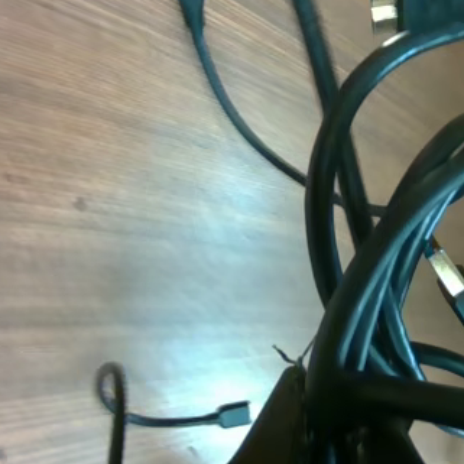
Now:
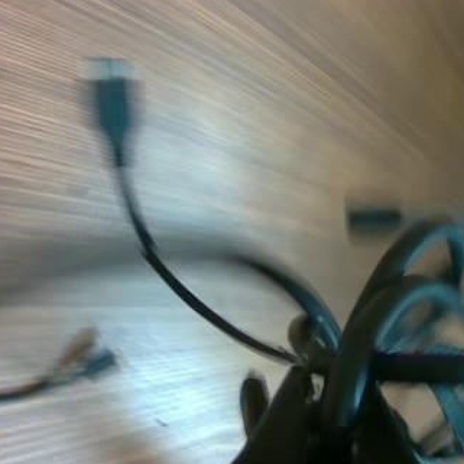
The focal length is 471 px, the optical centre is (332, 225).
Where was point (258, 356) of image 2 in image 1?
hidden
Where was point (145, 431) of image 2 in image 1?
[178, 461]
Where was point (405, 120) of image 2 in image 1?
[444, 121]
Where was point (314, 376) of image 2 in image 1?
on the gripper
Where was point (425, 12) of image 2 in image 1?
hidden
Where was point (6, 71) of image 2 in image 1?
[2, 84]
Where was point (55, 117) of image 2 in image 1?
[57, 130]
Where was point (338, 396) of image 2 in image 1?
on the gripper
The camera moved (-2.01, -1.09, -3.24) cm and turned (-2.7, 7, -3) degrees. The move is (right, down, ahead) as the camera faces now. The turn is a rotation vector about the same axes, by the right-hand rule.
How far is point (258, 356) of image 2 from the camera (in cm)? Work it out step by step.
Match in image 1: hidden, so can't triangulate
Estimated depth: about 50.6 cm
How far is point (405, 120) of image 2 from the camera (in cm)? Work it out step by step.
Match in image 1: (444, 121)
Lens distortion: small
Without the rotation = (444, 121) rotated by (2.7, -7, 3) degrees = (391, 104)
Disparity in y = 104 - 120 = -16 px
Pixels from centre = 104 - 225 = -121 px
Depth = (focal length * move down - pixels from centre * move ahead) / disparity = (471 * (-1.09) - (-121) * (-3.24)) / (-16) = (-513.39 - 392.04) / (-16) = -905.43 / (-16) = 56.6 cm
